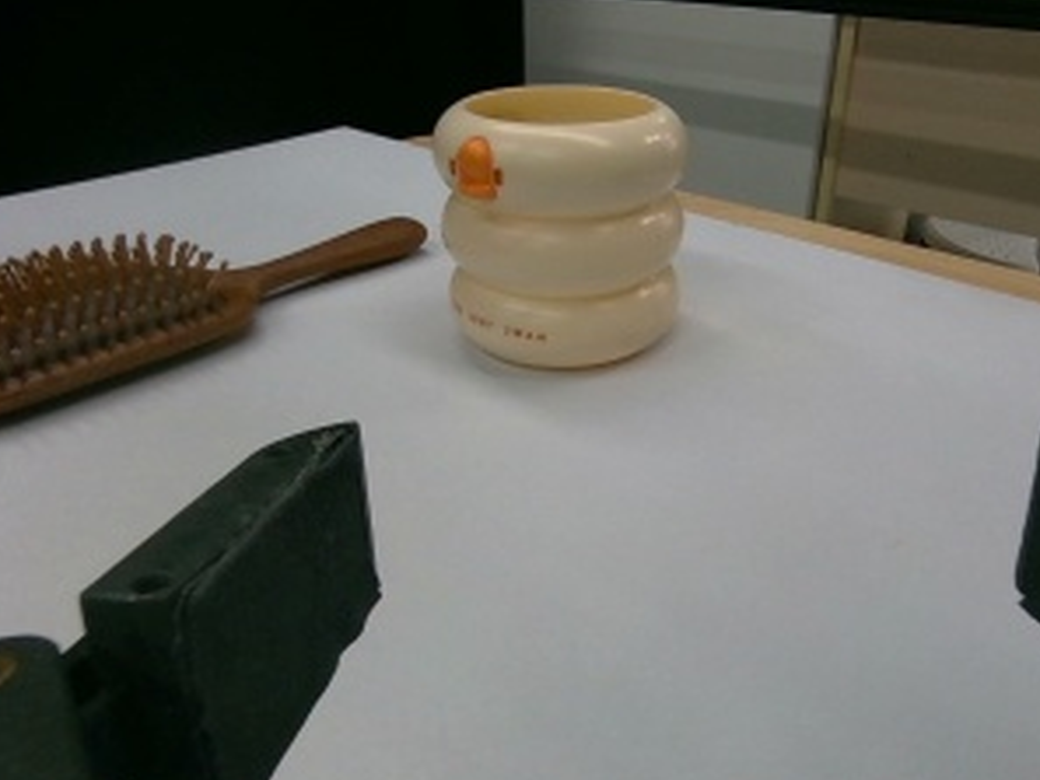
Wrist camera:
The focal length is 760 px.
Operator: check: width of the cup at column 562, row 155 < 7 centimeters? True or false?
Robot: False
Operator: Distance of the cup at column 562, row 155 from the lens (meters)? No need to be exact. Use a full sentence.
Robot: The distance between the lens and the cup at column 562, row 155 is 0.27 meters.
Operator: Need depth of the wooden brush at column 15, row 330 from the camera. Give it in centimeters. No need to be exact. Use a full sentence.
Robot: The z-distance from the camera to the wooden brush at column 15, row 330 is 28 centimeters.
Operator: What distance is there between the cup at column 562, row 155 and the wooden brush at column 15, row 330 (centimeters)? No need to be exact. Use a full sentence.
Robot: The vector from the cup at column 562, row 155 to the wooden brush at column 15, row 330 has a length of 22 centimeters.
